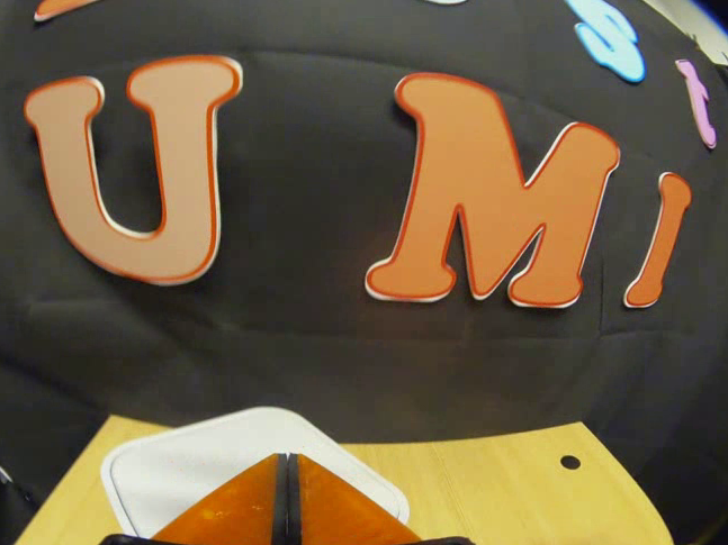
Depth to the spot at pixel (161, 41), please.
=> 32.9 cm
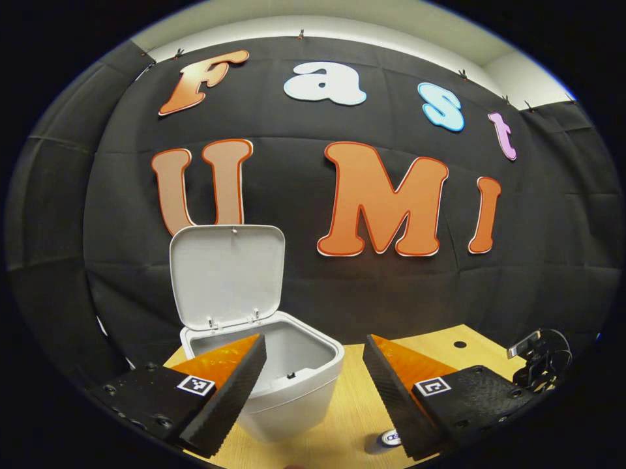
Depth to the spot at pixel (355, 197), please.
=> 54.1 cm
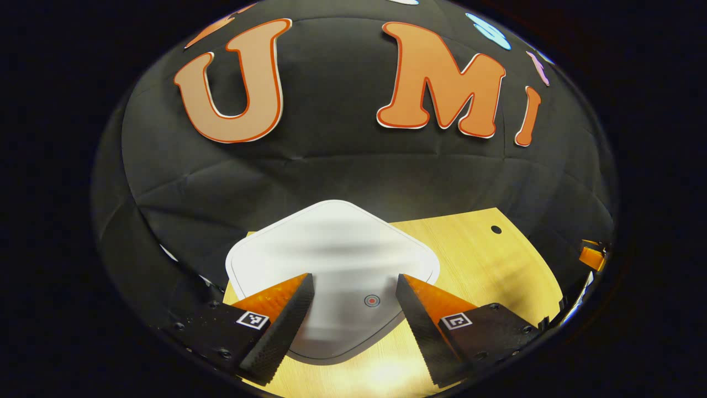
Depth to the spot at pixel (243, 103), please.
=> 25.3 cm
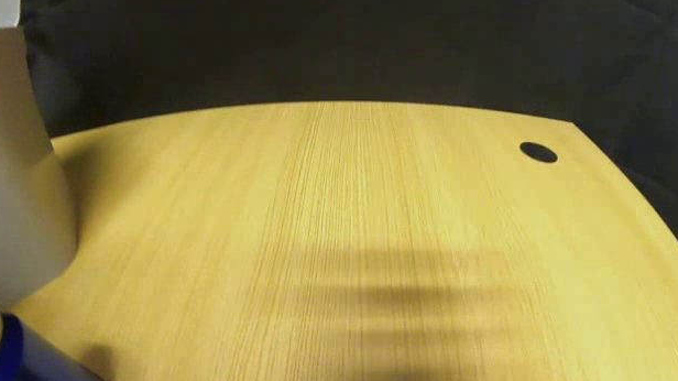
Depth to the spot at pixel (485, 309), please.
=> 22.1 cm
